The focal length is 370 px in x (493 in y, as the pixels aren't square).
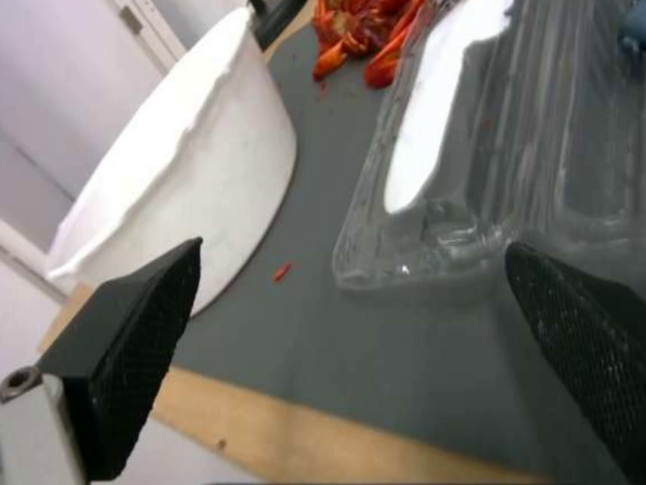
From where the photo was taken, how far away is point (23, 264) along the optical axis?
0.641m

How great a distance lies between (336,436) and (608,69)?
181mm

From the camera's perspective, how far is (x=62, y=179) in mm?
931

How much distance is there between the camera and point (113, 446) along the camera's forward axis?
7.2cm

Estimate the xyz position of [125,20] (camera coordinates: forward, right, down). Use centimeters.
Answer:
(76.8, -42.3, -35.7)

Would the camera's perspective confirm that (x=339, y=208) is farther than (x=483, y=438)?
Yes

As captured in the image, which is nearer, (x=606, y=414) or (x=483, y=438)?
(x=606, y=414)

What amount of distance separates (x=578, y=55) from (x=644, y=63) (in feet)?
0.097

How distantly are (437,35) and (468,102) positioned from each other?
0.170 feet

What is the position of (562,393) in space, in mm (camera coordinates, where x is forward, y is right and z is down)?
(121, 80, 38)

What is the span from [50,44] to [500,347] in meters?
0.939

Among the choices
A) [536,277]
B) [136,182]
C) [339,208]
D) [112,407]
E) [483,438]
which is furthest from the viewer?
[136,182]

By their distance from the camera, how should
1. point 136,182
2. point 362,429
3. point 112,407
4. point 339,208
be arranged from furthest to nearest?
point 136,182 → point 339,208 → point 362,429 → point 112,407

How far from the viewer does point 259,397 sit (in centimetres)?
21.0

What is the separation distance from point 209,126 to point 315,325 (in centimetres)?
12.0

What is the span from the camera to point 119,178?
38.7 cm

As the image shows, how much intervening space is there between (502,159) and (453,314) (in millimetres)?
68

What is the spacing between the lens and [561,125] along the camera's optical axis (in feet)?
0.563

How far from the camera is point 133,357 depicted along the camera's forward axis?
7.8 cm

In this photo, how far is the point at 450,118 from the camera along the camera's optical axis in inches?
7.37

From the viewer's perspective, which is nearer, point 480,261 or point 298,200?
point 480,261

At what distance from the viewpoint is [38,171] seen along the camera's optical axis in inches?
35.58

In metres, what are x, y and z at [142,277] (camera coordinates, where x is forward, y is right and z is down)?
(0.093, -0.046, 0.007)
